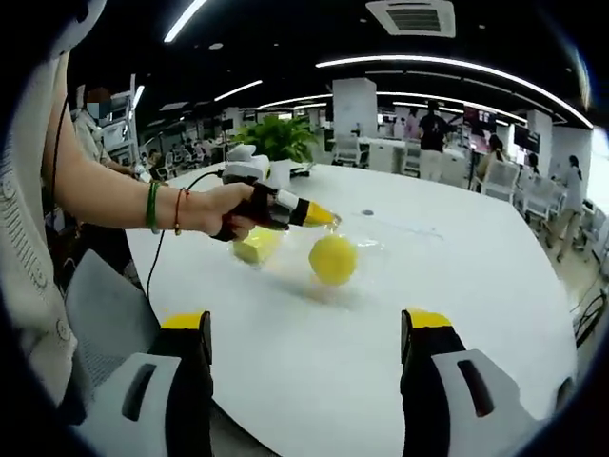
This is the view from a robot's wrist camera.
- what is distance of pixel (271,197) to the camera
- 11.1 inches
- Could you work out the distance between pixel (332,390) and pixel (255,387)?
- 3.8 inches
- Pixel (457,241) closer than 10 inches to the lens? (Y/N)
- N
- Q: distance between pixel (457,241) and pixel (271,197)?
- 19.1 inches
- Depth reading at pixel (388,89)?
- 183.6 inches
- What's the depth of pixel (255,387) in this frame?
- 7.3 inches
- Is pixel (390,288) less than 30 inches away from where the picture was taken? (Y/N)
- Y
